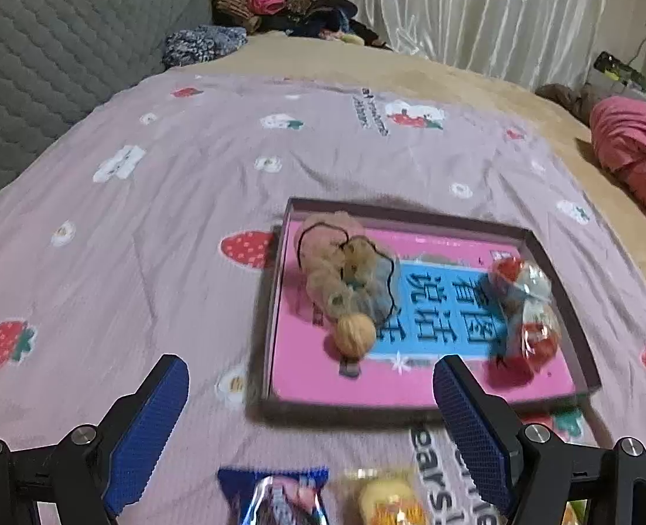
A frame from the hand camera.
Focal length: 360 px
Estimate the distance from the camera to the surface at <594, 445>. [inches]
9.2 in or so.
Estimate the distance that separates the surface at <23, 293> and the surface at <511, 23>. [inches]
I get 117.6 in.
How much distance lies between the surface at <219, 282> and the surface at <594, 445>, point to point (inches)?
Looks like 15.4 in.
How far back from the lens is the surface at <588, 112> (inches)?
Around 45.3 in.
How far off is the surface at <219, 282> from whoever took this picture (inches)?
About 12.8 in.
